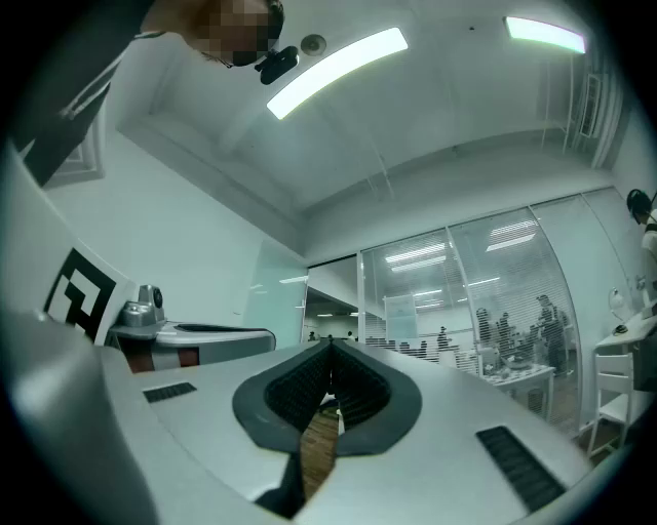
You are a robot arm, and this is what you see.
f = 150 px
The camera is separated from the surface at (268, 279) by 1.8 metres.
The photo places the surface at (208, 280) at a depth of 1.3 metres.
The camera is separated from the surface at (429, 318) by 1.2 metres.
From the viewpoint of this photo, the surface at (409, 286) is 1.5 metres away.
